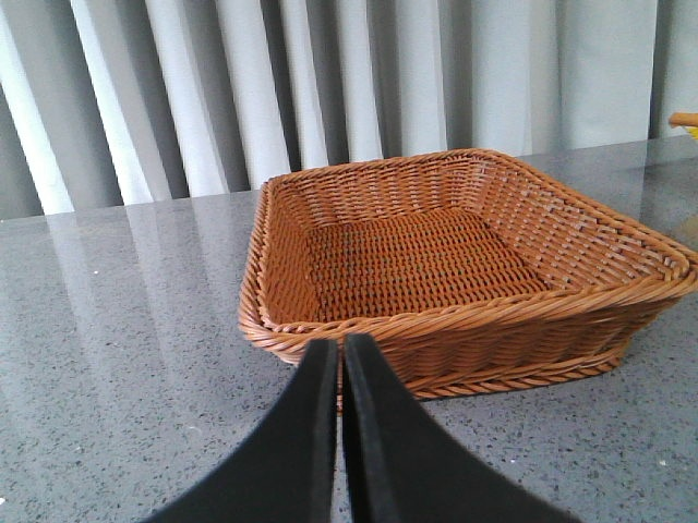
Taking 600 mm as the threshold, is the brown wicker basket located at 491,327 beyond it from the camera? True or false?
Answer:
false
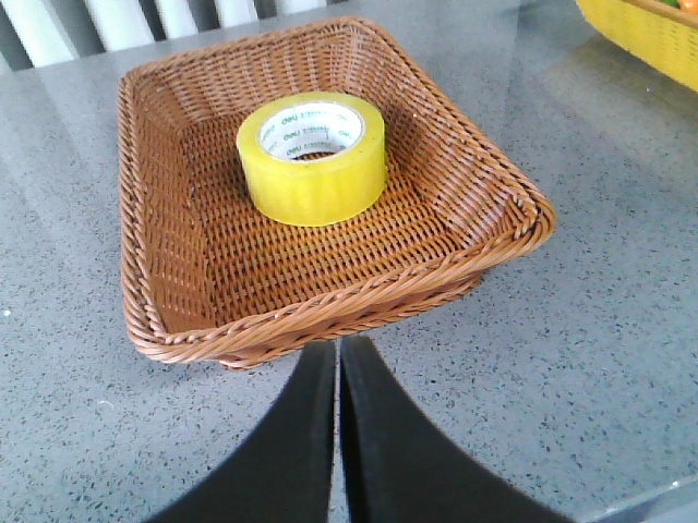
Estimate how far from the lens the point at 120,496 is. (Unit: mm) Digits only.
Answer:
278
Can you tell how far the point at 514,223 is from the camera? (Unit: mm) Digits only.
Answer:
318
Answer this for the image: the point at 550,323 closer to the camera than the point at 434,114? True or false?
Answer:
true
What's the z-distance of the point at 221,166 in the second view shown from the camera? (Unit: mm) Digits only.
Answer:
458
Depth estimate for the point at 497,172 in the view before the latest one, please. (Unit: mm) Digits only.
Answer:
514
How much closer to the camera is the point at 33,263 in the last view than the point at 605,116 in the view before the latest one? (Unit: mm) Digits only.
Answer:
344
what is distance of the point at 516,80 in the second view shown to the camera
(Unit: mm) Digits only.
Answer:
540
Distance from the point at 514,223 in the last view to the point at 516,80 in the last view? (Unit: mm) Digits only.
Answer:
277
